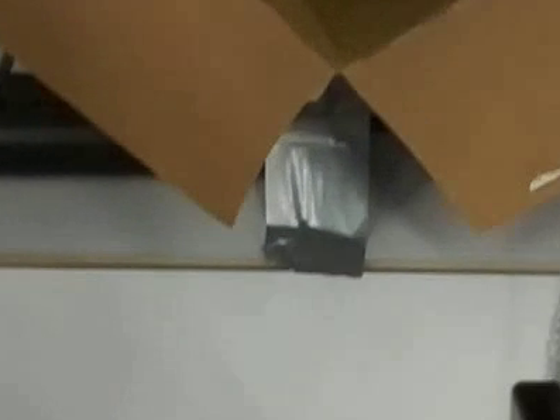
**Which one is closer to the lens, the surface at 275,61 or the surface at 309,143, in this image? Reply in plain English.**
The surface at 275,61, it seems.

**How much is the distance from the surface at 445,250 to the surface at 394,62 in inches? A rough figure will do. Reply in plain English.**
It comes to 4 inches.

**Which is more close to camera, the surface at 394,62 or the surface at 445,250? Reply in plain English.**
the surface at 394,62

**depth from camera for the surface at 219,265
(in inches) A rough figure will do. Reply in plain English.**
Roughly 18 inches.

**If I drew a straight line from the surface at 219,265 to the surface at 90,375, how long would it be in inches? A rough figure will do. Reply in plain English.**
My estimate is 3 inches.

**Estimate depth: the surface at 90,375. (in inches) A rough figure will do. Reply in plain English.**
Looks like 17 inches.

**What's the range from the camera to the surface at 267,72 in inches? A rough figure will do. Reply in plain English.**
I'd estimate 15 inches.

